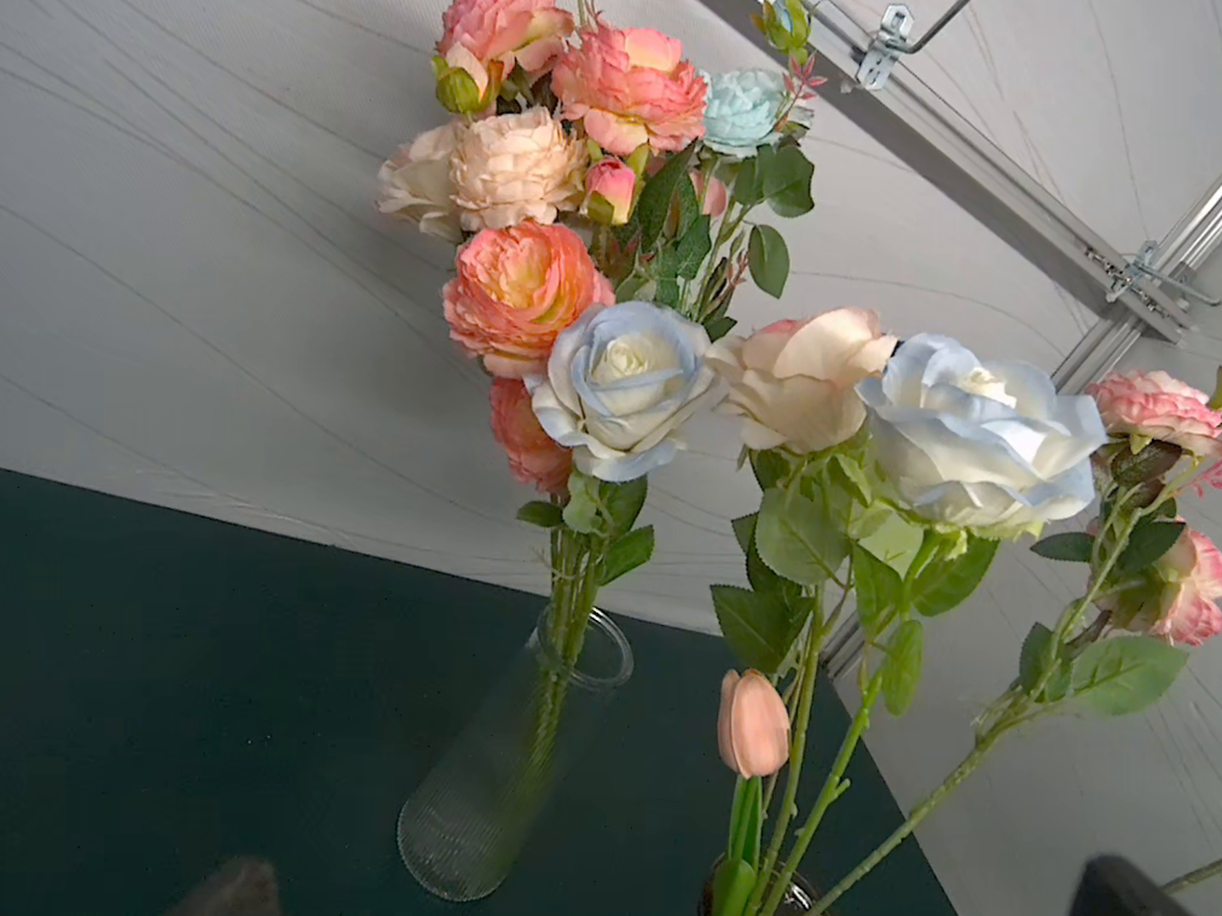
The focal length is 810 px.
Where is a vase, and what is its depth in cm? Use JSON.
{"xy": [470, 816], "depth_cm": 53.1}
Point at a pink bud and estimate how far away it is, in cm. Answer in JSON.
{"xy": [752, 714], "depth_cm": 37.4}
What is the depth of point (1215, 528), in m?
0.788
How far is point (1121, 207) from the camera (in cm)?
81.3
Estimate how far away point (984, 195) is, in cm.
76.6
